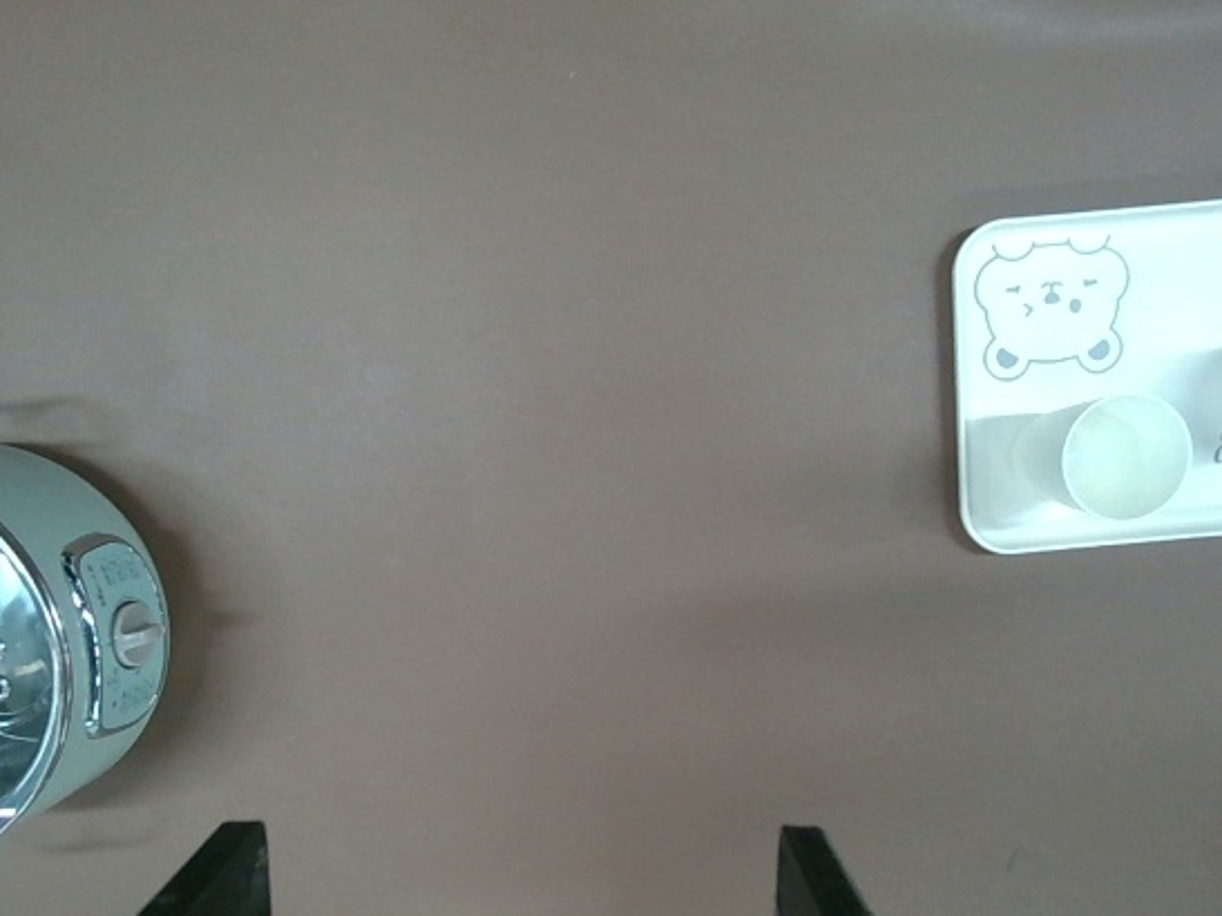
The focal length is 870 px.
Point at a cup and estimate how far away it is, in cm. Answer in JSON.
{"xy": [1109, 456], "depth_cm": 51.7}
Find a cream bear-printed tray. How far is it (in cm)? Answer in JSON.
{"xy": [1084, 307], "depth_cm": 57.8}
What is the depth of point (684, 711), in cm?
61.6
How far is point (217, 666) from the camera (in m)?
0.615
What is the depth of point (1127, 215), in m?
0.564
